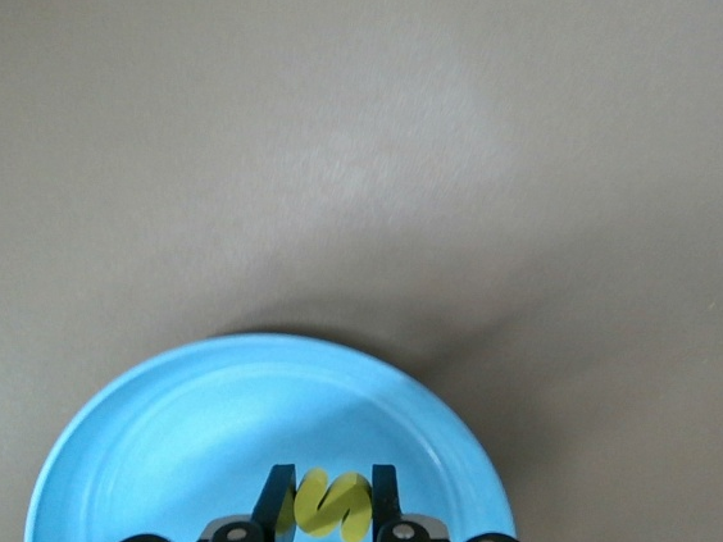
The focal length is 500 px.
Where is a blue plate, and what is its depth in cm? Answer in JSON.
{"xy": [172, 450], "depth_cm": 21.0}
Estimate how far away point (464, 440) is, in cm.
19.1
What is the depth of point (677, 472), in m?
0.216
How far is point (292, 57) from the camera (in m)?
0.197
